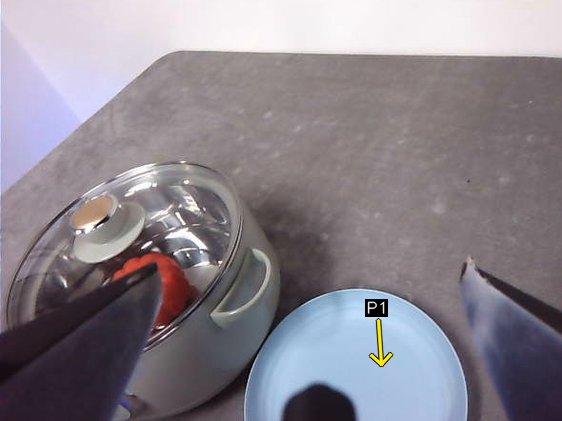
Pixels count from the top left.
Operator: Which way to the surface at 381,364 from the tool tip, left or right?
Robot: Right
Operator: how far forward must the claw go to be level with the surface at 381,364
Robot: 21.2 centimetres
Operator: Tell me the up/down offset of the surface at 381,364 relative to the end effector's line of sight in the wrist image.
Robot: Down 23.5 centimetres
